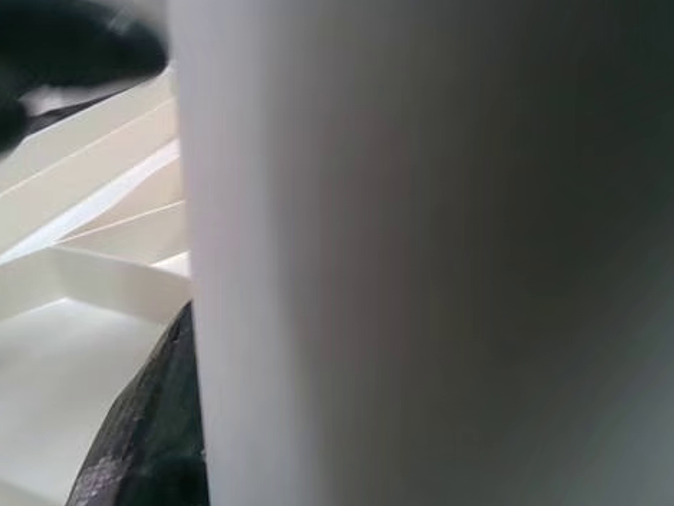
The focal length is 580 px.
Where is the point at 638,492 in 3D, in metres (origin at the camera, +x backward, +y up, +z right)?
(-0.067, -0.026, 0.033)

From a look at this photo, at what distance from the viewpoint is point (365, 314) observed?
0.056m

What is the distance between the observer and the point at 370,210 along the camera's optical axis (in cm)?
5.3

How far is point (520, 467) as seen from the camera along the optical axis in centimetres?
6.2

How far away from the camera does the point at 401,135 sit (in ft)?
0.166

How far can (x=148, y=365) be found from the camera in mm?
75

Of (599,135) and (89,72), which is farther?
(89,72)

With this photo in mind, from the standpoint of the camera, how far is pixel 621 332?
5.6cm

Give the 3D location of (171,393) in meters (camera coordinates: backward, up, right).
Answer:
(-0.071, -0.017, -0.020)

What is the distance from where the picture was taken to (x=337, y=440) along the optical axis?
6.2cm

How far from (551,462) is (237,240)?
40 mm

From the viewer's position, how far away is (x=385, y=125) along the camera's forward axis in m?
0.051

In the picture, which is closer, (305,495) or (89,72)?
(305,495)

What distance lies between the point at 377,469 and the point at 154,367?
0.031 meters

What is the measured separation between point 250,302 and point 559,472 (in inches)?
1.47

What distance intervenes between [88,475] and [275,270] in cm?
3.2

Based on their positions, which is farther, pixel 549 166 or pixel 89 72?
pixel 89 72

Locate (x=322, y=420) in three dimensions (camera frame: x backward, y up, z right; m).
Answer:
(-0.062, -0.017, -0.002)

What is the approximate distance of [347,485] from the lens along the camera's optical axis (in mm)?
64
